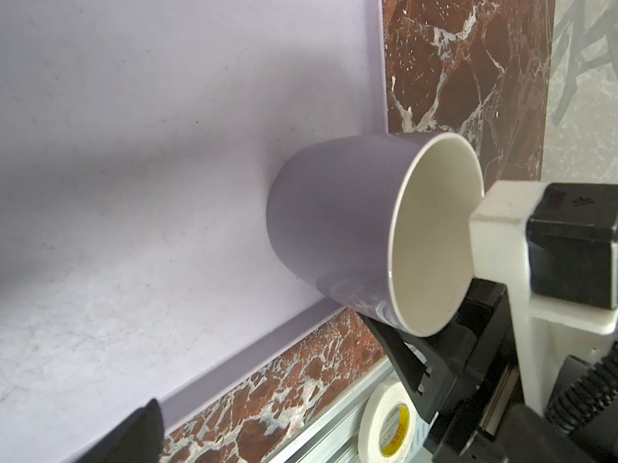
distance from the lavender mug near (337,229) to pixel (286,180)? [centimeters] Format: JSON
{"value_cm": 4.6}

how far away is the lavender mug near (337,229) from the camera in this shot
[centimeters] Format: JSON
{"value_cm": 16.3}

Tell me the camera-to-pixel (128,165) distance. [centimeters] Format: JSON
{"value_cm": 15.1}

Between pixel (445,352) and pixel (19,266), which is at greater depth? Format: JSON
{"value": "pixel (445,352)"}

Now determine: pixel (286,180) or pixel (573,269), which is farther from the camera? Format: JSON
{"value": "pixel (286,180)"}

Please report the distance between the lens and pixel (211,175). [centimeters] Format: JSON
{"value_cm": 17.5}

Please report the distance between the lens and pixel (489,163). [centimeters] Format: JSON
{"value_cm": 40.6}

